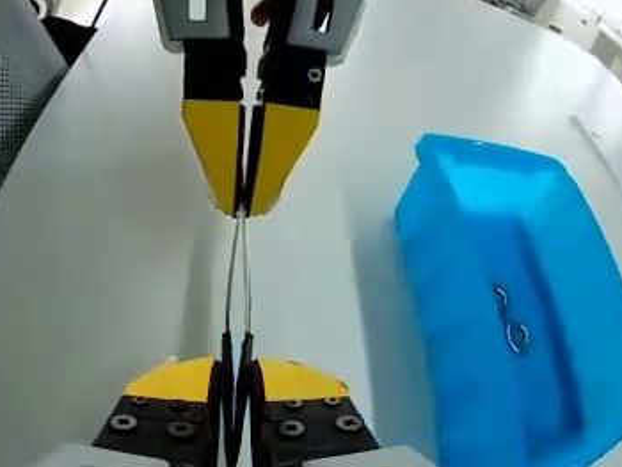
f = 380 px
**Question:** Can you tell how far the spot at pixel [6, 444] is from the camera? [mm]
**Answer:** 93 mm

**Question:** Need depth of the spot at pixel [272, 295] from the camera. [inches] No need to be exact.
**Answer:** 7 in

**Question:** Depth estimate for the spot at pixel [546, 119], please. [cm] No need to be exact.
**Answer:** 36 cm

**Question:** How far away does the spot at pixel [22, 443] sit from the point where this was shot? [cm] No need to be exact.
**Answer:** 10 cm

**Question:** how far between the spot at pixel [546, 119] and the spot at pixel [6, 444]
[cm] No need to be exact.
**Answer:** 52 cm

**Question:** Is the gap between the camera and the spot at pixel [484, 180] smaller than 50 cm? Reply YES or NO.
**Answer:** YES

